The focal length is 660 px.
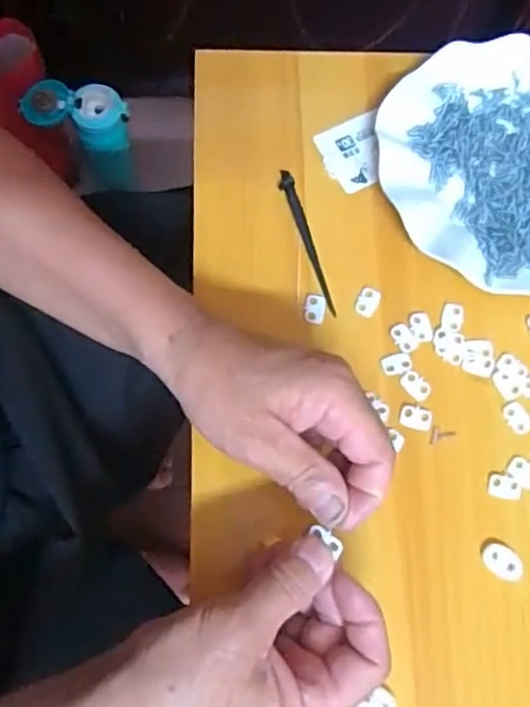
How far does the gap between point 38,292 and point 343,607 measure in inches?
9.13

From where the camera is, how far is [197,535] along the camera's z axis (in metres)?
0.385

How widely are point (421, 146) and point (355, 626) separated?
0.301m

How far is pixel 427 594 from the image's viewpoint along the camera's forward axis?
386 mm

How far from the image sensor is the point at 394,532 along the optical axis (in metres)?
0.392

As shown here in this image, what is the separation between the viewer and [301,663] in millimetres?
316

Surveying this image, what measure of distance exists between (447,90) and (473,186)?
7.0cm

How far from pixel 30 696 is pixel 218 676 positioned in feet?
0.331

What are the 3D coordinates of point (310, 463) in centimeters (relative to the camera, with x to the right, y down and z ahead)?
(2.2, 5.3, 32.4)

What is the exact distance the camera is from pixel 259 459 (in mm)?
318

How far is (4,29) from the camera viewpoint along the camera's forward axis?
75.2 cm

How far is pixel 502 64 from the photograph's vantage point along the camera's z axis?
45.4 centimetres

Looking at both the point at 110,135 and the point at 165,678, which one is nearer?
the point at 165,678

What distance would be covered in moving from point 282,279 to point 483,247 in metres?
0.130

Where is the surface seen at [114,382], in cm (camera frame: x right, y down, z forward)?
(-11.2, 2.1, 48.4)

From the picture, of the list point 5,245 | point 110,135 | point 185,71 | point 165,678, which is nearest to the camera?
point 165,678

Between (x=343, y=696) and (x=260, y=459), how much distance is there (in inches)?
4.38

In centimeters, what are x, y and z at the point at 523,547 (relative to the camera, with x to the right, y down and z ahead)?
(14.9, 11.2, 39.5)

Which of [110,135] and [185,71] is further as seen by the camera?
[185,71]

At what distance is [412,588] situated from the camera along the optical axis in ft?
1.266

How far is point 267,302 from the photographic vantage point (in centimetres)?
42.1

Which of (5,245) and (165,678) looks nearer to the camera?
(165,678)

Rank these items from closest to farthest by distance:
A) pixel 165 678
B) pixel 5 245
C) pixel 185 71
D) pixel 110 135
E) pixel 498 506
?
pixel 165 678
pixel 5 245
pixel 498 506
pixel 110 135
pixel 185 71
